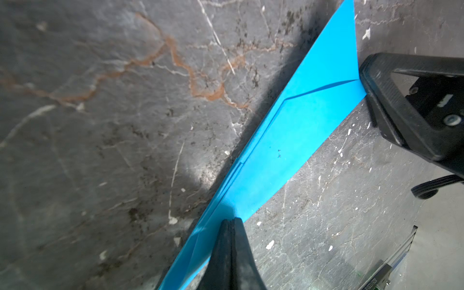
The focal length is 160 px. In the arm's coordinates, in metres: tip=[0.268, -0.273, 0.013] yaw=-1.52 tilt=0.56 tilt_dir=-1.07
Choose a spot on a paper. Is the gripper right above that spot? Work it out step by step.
Paper: at (288, 140)
Going straight down, the gripper lands at: (226, 226)
Offset right in the image ≈ 0.041 m
Offset up in the image ≈ 0.046 m
Image right, in the arm's axes = (cos(yaw), sin(yaw)) = (cos(-1.52), sin(-1.52)) = (0.051, -0.999)
Image up, in the arm's axes = (-sin(yaw), cos(yaw)) = (0.999, 0.051)
Move = offset right · image right + offset up · image up = 0.041 · (0.051, -0.999) + 0.046 · (0.999, 0.051) = (0.048, -0.039) m
New position = tip + move = (0.268, -0.273) + (0.048, -0.039) = (0.316, -0.312) m
Distance to move = √(0.048² + (-0.039)²) = 0.062 m
Lined up (within 0.02 m)? 0.062 ≥ 0.02, so no
